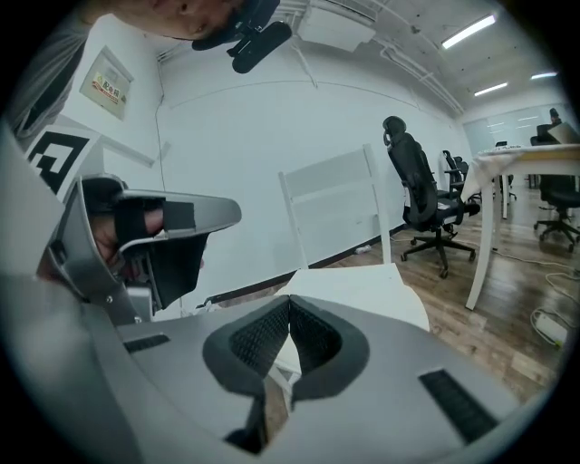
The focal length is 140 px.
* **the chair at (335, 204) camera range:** 126.8 centimeters.
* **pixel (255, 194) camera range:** 110.0 centimeters.
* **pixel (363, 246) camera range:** 135.1 centimeters.
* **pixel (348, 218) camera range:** 131.9 centimeters.
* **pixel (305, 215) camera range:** 51.0 centimeters.
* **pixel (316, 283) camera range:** 44.1 centimeters.
